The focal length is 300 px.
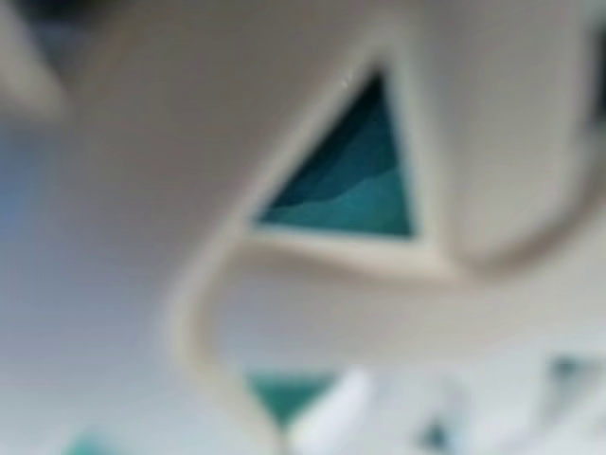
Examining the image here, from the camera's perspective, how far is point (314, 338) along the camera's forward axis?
0.113 metres

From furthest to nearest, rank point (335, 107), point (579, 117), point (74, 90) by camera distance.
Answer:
point (335, 107)
point (579, 117)
point (74, 90)

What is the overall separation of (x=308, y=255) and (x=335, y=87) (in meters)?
0.062

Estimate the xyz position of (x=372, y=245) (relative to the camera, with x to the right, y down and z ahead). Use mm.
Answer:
(36, 2, 128)

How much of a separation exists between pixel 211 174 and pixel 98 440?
0.090 meters

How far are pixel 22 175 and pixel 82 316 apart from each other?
3.4cm

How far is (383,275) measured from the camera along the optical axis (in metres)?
0.127

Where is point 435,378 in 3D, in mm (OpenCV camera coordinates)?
(72, 67, 147)

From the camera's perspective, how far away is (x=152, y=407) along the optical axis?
82mm

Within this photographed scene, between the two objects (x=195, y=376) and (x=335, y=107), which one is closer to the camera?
(x=195, y=376)

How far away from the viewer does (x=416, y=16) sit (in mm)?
99

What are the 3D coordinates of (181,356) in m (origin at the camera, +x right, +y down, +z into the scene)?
(-0.022, 0.023, 0.061)

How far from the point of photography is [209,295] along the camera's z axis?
62mm

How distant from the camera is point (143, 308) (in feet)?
0.248

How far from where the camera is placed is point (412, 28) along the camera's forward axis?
0.218 feet

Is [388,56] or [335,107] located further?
[335,107]

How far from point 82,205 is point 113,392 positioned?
0.143 feet

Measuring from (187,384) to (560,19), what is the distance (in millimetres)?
172

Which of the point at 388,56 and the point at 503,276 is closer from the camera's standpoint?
the point at 388,56

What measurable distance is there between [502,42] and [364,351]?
0.260 feet

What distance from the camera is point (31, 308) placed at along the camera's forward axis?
2.68 inches

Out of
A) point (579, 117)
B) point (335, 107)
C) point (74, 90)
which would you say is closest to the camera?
point (74, 90)

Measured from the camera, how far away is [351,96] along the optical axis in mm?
121
